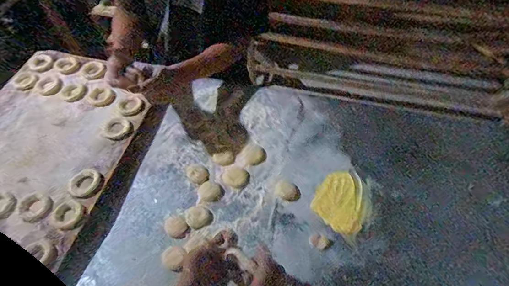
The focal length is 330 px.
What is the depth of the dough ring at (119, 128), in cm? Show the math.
Opposite edges: (102, 130), (133, 130)
Physical span ≈ 7.9 cm
Span in the image = 133 - 102 = 31 px
Distance from the camera = focal length × physical span / span in the image = 330 × 7.9 / 31 = 84.1 cm
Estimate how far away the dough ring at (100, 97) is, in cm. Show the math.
Opposite edges: (88, 97), (115, 97)
Physical span ≈ 7.5 cm
Span in the image = 115 - 88 = 27 px
Distance from the camera = focal length × physical span / span in the image = 330 × 7.5 / 27 = 91.7 cm
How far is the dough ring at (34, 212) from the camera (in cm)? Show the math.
Opposite edges: (17, 207), (52, 207)
Physical span ≈ 7.7 cm
Span in the image = 52 - 17 = 35 px
Distance from the camera = focal length × physical span / span in the image = 330 × 7.7 / 35 = 72.6 cm
